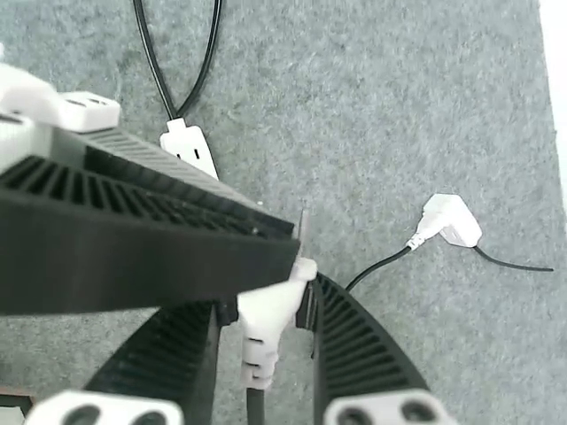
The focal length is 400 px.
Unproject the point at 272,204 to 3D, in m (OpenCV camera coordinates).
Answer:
(-0.015, -0.007, 0.310)

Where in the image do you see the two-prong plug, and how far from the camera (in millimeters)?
(267, 327), 116 millimeters

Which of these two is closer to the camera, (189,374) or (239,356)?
(189,374)

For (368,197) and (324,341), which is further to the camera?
(368,197)

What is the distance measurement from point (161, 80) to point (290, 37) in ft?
0.336

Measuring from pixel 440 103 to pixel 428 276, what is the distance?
158 millimetres

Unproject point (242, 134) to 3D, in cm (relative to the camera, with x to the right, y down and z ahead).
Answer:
(-3.7, -5.9, 29.7)

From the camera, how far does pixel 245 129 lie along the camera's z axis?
0.978 feet

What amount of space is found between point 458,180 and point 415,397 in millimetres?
332

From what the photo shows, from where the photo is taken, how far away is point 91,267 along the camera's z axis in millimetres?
75

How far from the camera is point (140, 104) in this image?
27.1cm

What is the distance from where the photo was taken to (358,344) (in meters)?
0.093

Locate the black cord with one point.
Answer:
(255, 403)

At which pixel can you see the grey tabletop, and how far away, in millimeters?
(424, 106), 354 millimeters

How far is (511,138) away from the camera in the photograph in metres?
0.393

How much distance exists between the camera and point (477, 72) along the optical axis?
37.2 centimetres

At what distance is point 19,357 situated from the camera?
25.7 centimetres

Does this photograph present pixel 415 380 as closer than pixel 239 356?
Yes

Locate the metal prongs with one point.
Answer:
(304,221)

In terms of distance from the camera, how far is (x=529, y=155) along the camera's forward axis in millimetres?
403

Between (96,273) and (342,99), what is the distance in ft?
0.923
